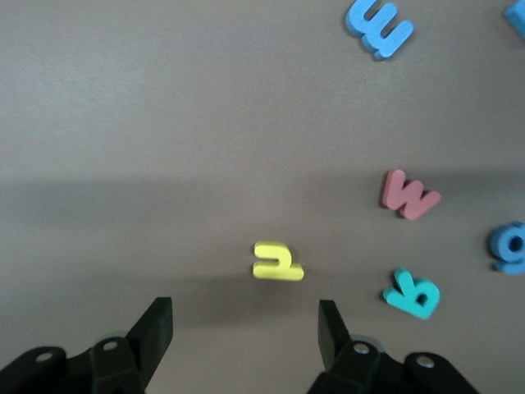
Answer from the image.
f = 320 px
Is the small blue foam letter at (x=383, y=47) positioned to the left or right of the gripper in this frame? right
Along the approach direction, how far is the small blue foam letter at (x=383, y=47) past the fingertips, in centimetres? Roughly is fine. 3 cm
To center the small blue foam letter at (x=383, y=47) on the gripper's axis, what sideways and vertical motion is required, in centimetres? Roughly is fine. right: 8 cm / up: 15 cm
